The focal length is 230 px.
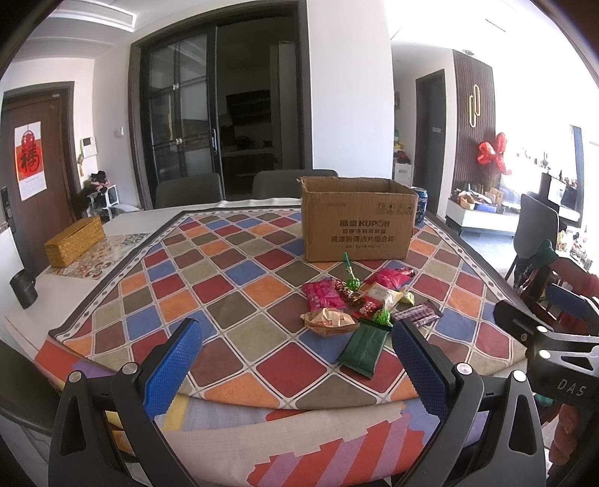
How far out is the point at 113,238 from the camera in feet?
2.194

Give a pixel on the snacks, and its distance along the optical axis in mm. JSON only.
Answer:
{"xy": [362, 312], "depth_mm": 331}

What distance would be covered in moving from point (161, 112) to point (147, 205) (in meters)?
0.861

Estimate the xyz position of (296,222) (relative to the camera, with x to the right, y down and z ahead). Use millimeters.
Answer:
(0, -96, 687)

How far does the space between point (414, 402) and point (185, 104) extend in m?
2.141

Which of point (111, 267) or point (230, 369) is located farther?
point (111, 267)

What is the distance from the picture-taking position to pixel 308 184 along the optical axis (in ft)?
1.742

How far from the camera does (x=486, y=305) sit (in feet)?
1.044

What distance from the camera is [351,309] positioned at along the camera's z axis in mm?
353

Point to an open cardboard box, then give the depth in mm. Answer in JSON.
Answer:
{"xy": [357, 221], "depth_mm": 428}

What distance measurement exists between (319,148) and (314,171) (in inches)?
26.69

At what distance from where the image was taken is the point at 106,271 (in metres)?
0.469

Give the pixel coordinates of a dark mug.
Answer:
(23, 288)

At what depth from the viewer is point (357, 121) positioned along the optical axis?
1.380 metres

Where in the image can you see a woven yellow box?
(75, 241)

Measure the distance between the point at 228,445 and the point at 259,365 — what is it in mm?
116

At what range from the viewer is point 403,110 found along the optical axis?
3178mm

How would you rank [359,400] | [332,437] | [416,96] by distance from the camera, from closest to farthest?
[332,437]
[359,400]
[416,96]

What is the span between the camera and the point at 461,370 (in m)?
0.058

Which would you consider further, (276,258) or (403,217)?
(276,258)

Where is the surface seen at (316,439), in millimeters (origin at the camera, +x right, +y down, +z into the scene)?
(20, 187, 177)
